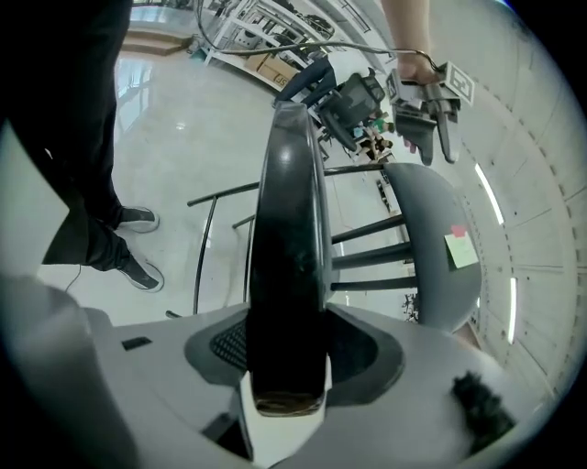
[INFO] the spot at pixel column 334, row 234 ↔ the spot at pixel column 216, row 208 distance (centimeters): 112.7
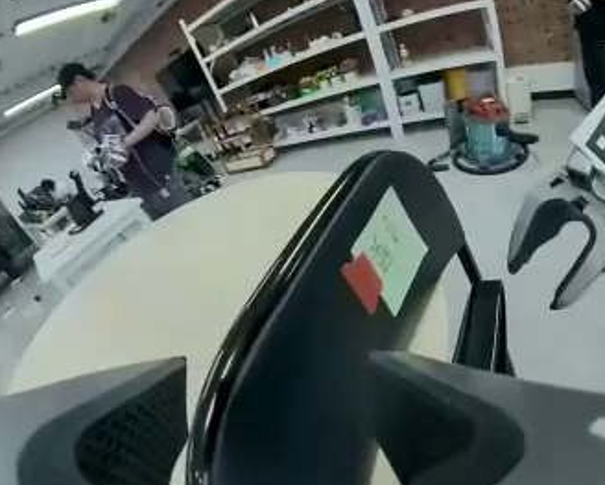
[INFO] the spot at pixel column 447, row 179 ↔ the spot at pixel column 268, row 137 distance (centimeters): 237.4
